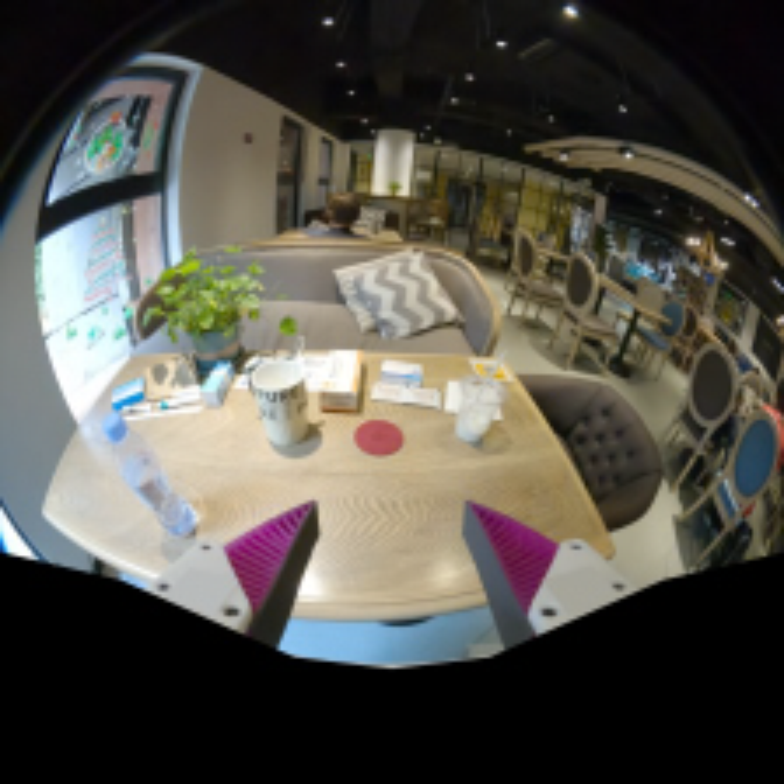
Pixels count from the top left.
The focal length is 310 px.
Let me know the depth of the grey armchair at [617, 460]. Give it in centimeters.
Roughly 72.3 cm from the viewpoint.

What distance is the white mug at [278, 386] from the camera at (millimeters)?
Roughly 473 mm from the viewpoint.

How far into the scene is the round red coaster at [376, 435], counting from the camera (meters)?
0.559 m.

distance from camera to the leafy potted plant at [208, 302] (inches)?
The depth is 21.4 in.

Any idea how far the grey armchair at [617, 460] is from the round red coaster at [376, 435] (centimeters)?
My estimate is 74.2 cm.

